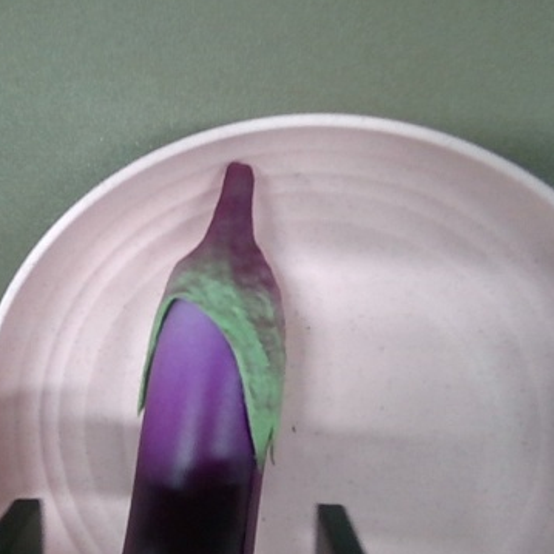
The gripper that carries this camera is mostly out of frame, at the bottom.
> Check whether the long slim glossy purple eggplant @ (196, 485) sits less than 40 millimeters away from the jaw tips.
yes
